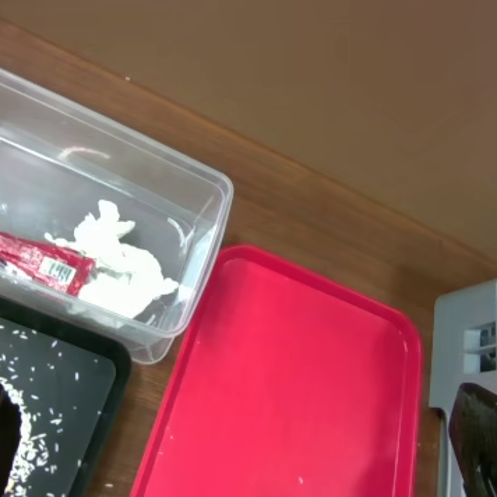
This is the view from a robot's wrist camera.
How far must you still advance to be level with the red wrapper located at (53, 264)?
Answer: 31.9 centimeters
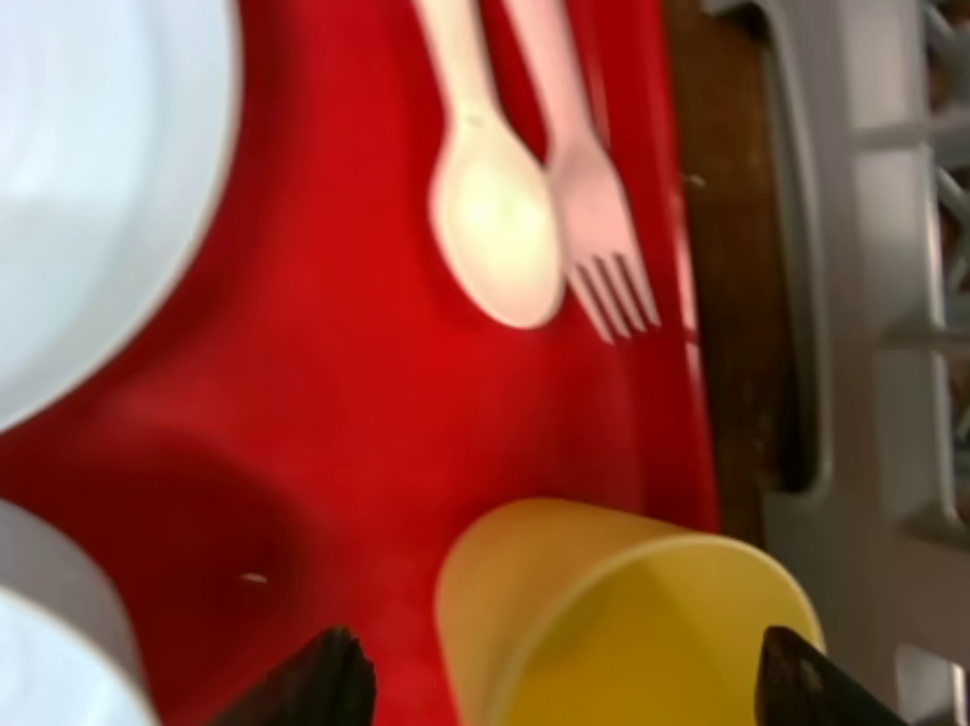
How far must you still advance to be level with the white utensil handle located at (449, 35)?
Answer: 13.8 centimeters
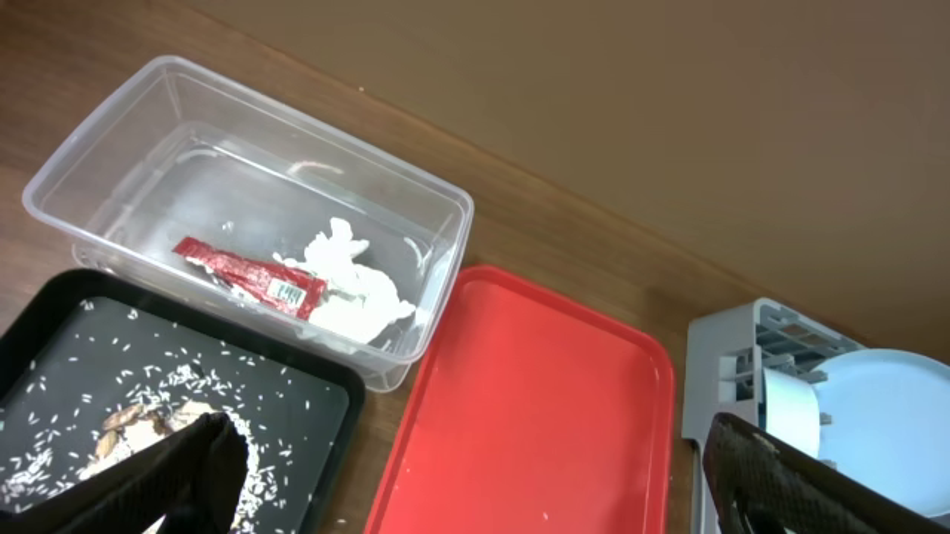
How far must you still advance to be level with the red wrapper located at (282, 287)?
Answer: 31.9 centimeters
